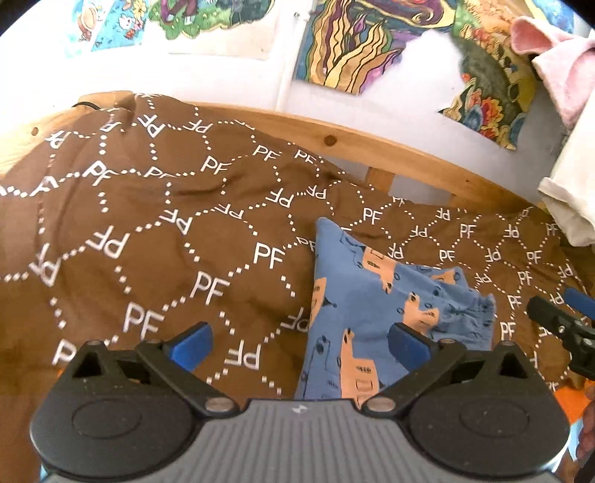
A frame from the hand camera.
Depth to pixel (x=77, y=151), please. About 19.7 cm.
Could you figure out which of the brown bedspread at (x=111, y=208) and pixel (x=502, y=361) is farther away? The brown bedspread at (x=111, y=208).
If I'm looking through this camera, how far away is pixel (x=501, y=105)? About 43.1 cm.
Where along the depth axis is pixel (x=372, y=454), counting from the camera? About 4.3 cm.
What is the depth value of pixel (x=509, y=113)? About 43.8 cm.
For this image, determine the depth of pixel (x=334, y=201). About 41.2 cm.
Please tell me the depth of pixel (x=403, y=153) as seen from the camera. About 45.3 cm.
